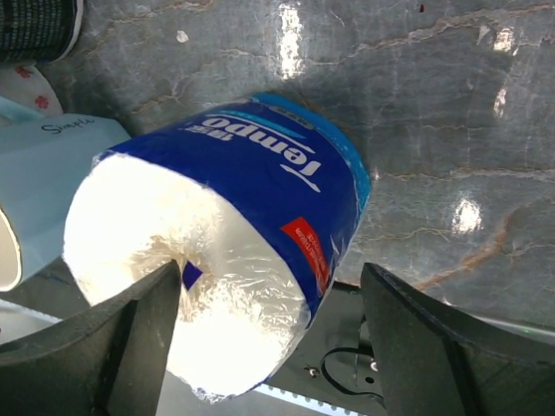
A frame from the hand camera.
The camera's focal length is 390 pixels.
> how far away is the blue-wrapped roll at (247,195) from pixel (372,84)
10.8 centimeters.
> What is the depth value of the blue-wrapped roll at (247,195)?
12.8 centimeters.
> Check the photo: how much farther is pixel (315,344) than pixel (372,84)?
8.6 centimeters.
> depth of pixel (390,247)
23.3 centimeters.
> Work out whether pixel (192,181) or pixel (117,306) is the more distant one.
Pixel (192,181).
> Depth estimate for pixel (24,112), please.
24.2 centimeters.
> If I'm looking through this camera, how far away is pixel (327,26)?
19.4 centimeters.
